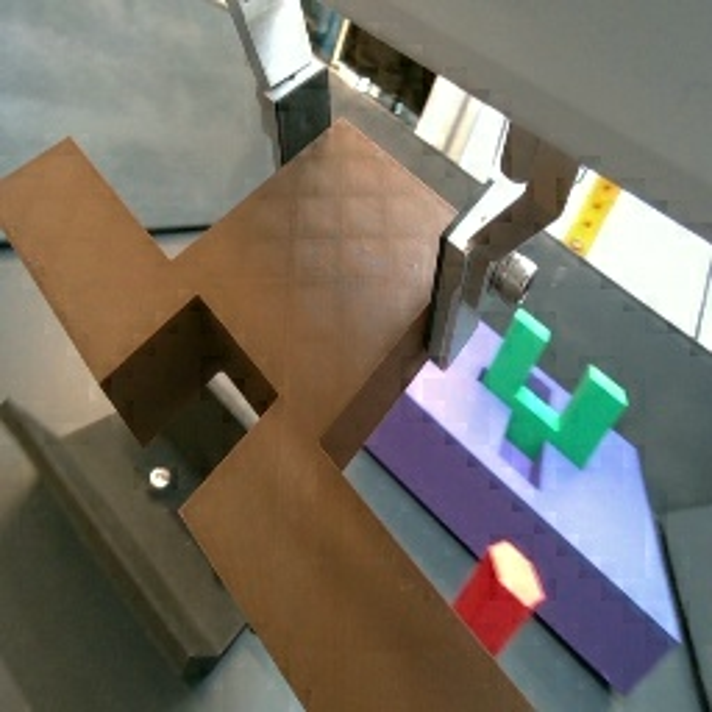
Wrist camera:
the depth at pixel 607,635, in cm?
28.5 cm

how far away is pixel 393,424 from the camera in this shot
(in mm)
328 mm

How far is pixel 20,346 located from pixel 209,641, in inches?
7.2 in

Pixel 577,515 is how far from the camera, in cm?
31.2 cm

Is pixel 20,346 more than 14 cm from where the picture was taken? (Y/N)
Y

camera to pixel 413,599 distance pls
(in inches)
3.5 in

